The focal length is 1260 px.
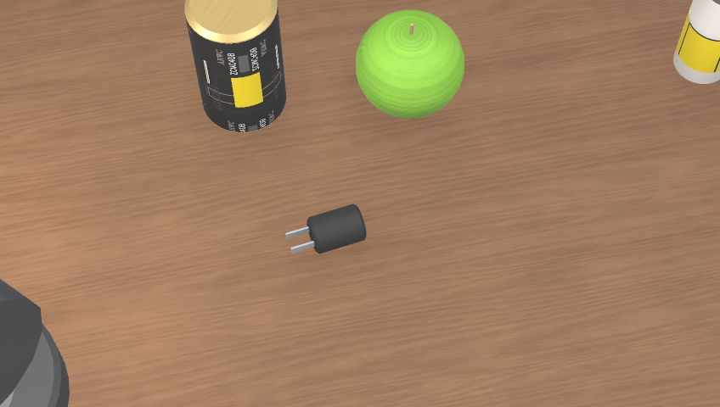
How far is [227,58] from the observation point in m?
0.893

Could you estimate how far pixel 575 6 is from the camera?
1042mm

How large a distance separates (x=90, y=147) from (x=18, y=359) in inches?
9.71

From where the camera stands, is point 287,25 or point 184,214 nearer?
point 184,214

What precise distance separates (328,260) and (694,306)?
26.6cm

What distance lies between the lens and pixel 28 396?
83.4cm

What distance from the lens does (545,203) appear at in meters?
0.947

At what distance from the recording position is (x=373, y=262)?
0.922 meters

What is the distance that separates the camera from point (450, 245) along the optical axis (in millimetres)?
929

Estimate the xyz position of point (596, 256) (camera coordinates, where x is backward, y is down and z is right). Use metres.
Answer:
(-0.924, 0.039, 0.174)

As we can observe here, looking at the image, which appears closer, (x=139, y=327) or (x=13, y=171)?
(x=139, y=327)

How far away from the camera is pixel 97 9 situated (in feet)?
3.421

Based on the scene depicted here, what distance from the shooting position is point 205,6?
888 millimetres

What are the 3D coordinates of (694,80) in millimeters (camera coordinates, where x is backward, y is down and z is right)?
(-1001, -98, 266)

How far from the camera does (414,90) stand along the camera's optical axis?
93.0 cm

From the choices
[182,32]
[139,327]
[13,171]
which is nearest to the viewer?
[139,327]

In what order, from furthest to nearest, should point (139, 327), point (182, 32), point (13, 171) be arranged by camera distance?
point (182, 32) → point (13, 171) → point (139, 327)

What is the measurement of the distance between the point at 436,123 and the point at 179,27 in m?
0.229

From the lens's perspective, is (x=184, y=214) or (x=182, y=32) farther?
(x=182, y=32)

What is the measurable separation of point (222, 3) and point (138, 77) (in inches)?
5.83

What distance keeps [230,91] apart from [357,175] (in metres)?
0.117

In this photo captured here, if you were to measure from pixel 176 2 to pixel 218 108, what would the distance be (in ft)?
0.461

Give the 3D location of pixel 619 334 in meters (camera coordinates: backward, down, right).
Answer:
(-0.892, 0.093, 0.184)
